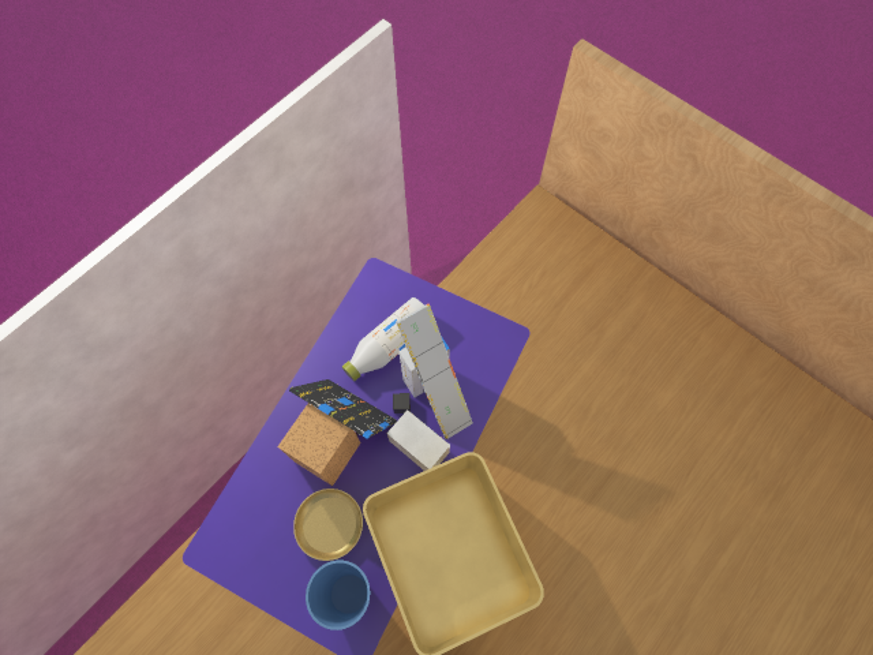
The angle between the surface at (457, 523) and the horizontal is 0°.
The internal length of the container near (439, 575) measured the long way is 19.5 centimetres.
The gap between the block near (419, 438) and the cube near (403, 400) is 0.8 centimetres.
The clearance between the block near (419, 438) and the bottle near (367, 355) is 8.4 centimetres.
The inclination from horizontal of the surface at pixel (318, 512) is 0°.
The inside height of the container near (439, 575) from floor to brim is 10.0 centimetres.
